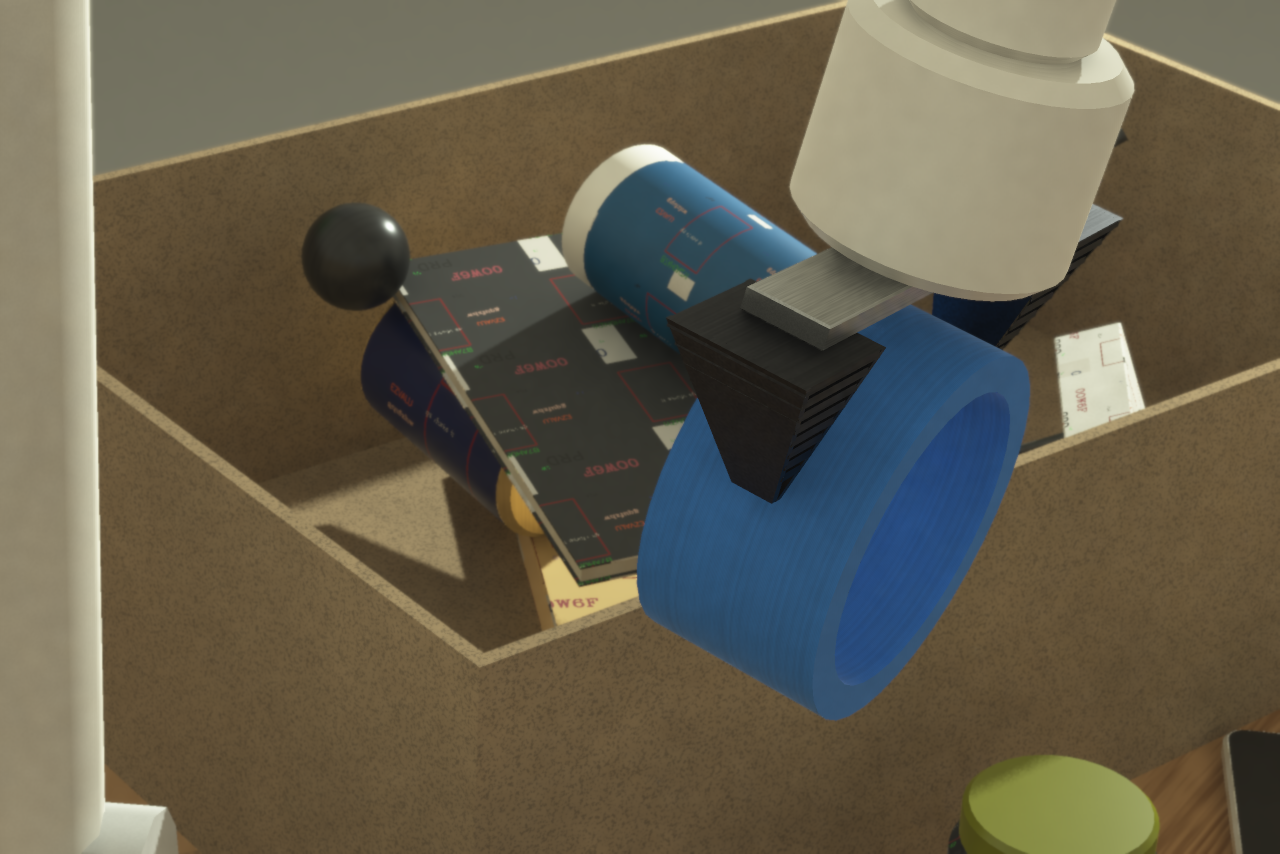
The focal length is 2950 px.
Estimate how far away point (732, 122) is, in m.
1.45
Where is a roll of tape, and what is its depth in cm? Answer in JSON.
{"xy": [820, 530], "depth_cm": 64.0}
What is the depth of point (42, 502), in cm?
80.1
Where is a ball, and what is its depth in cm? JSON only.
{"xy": [355, 256], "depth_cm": 124.1}
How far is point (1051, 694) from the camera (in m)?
1.12
